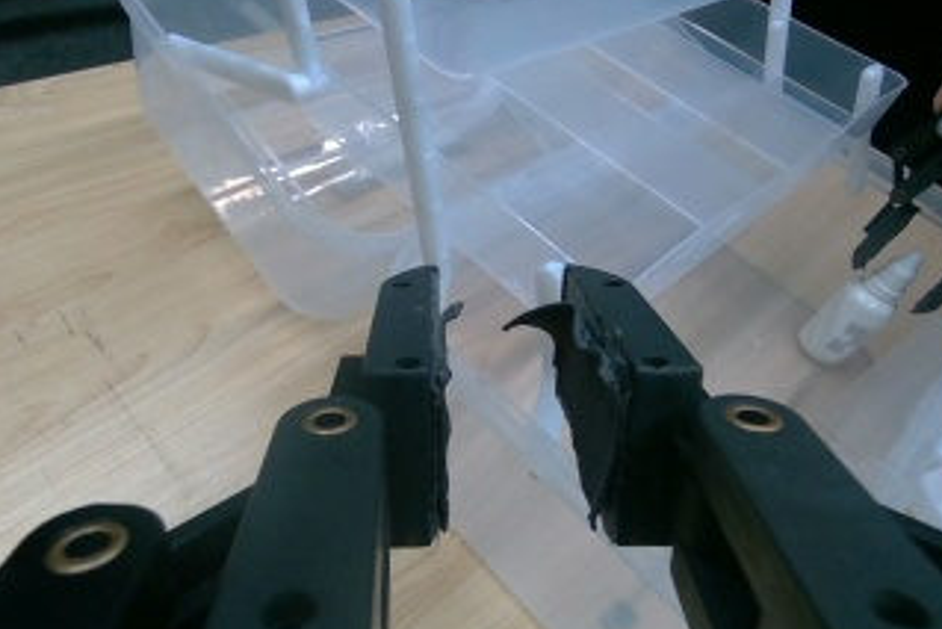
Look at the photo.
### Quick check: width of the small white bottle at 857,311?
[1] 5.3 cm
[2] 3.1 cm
2

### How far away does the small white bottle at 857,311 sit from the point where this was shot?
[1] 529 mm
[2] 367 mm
2

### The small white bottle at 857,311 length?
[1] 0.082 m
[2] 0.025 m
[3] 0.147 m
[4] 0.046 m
1

